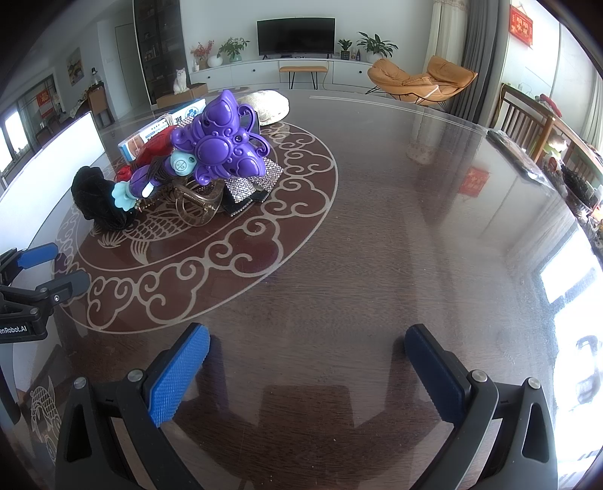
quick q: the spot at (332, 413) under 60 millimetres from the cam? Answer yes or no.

no

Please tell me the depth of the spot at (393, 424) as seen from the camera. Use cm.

approx. 8.6 centimetres

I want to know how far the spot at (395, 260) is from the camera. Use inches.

approx. 5.6 inches

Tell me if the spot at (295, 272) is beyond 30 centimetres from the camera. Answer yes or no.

no

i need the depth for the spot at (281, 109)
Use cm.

approx. 26.1 centimetres

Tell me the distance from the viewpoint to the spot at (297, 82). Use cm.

approx. 202.1 centimetres

